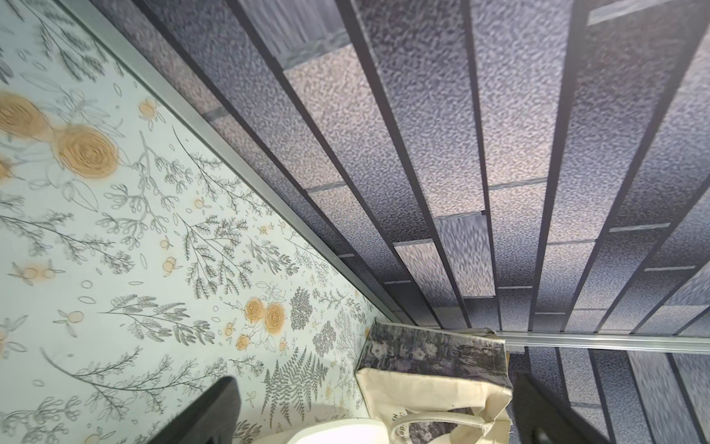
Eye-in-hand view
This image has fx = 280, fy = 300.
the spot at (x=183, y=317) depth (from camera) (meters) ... 0.295
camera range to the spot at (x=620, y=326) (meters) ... 0.712
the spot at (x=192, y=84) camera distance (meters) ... 0.332
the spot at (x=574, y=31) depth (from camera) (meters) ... 0.223
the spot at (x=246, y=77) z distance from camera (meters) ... 0.313
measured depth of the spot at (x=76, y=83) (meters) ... 0.242
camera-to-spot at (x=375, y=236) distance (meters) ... 0.538
